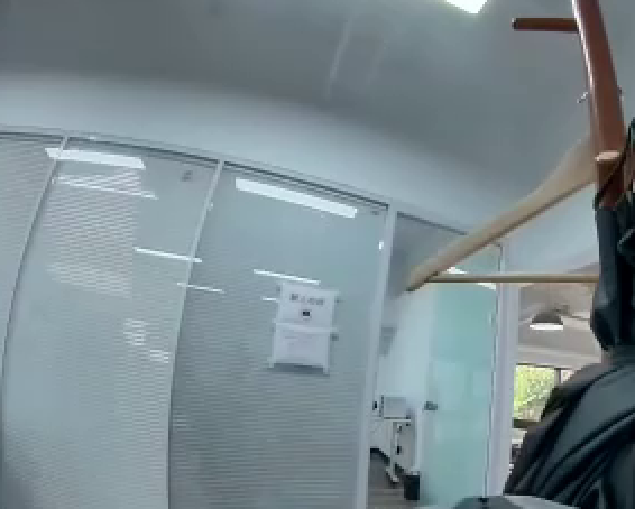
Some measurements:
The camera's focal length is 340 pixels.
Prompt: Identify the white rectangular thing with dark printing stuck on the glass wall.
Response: It is a printed paper notice.

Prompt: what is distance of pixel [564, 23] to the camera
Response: Approximately 0.31 m

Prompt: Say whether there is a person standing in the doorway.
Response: No, nobody is there.

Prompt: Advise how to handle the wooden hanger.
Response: Grip it firmly by the wooden arm and lift it gently off its hook without snagging the dark fabric nearby.

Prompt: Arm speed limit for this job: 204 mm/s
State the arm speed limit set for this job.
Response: 204 mm/s

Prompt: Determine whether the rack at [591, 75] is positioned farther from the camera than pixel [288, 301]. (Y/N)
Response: N

